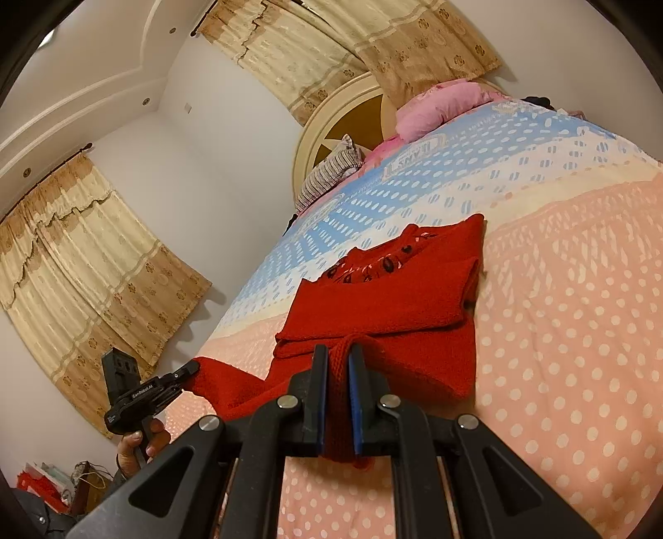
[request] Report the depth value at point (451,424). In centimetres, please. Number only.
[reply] 6.8
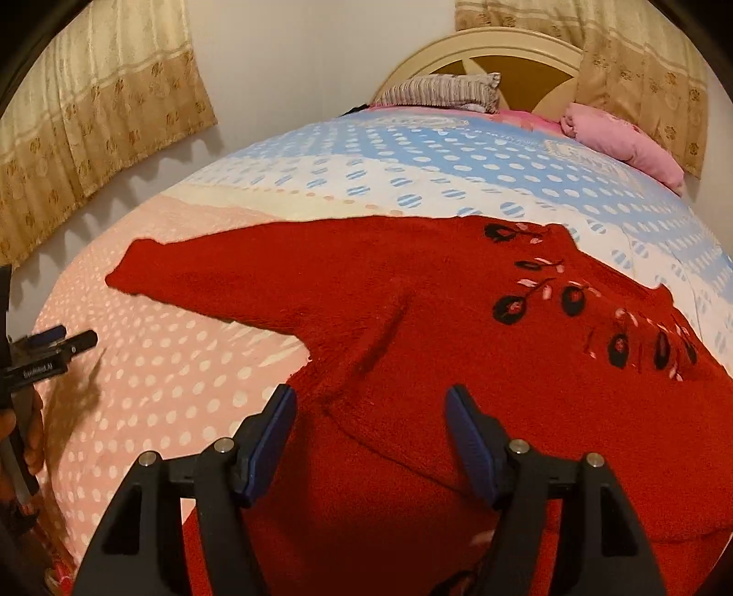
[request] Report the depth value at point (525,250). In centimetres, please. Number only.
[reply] 21.1
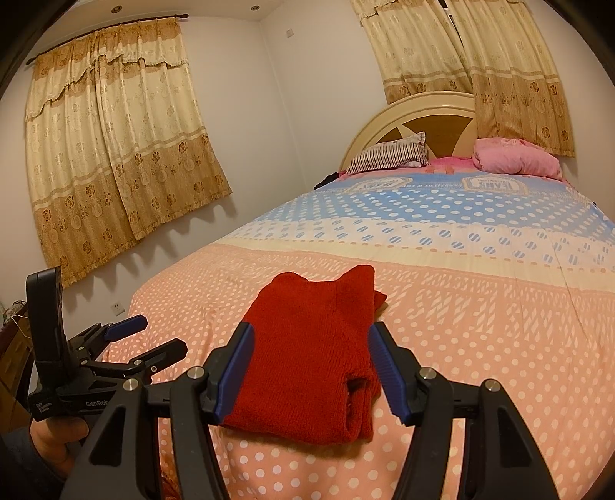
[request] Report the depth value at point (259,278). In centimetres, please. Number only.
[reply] 52.2
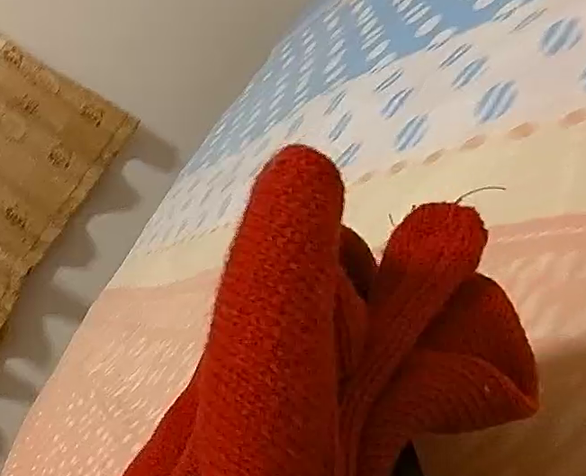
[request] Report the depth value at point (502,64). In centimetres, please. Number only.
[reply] 31.3
